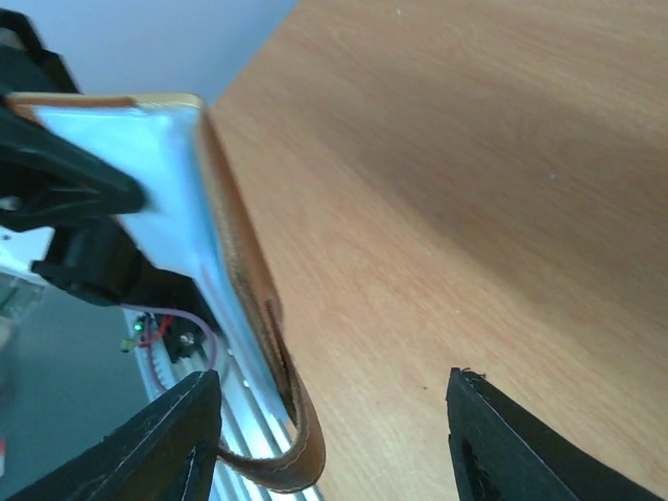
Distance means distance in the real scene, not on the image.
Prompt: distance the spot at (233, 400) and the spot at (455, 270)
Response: The distance separating the spot at (233, 400) and the spot at (455, 270) is roughly 25.0 centimeters.

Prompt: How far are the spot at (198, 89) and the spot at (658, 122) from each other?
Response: A string stretched from the spot at (198, 89) to the spot at (658, 122) would measure 63.5 centimeters.

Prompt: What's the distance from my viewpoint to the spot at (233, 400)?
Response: The spot at (233, 400) sits 40.7 centimeters from the camera.

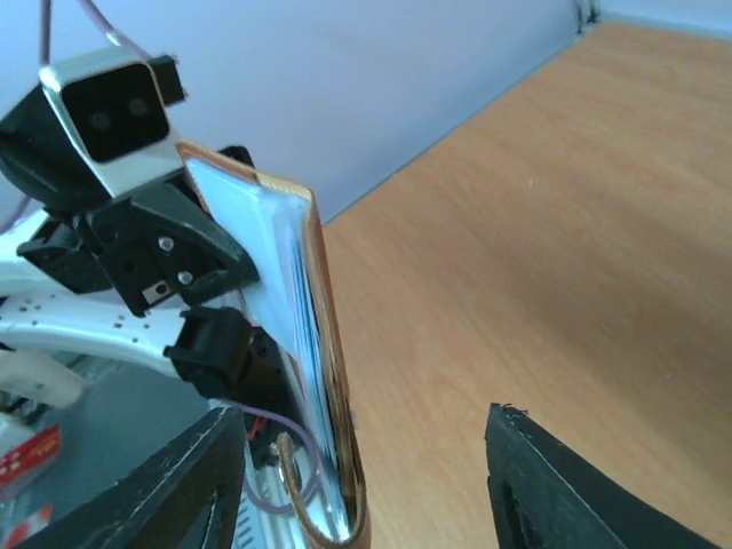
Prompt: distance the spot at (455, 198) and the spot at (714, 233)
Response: The distance separating the spot at (455, 198) and the spot at (714, 233) is roughly 30.1 centimeters.

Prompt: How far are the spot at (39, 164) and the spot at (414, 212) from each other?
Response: A string stretched from the spot at (39, 164) to the spot at (414, 212) would measure 48.7 centimeters.

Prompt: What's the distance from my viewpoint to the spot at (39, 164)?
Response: The spot at (39, 164) sits 24.7 centimeters from the camera.

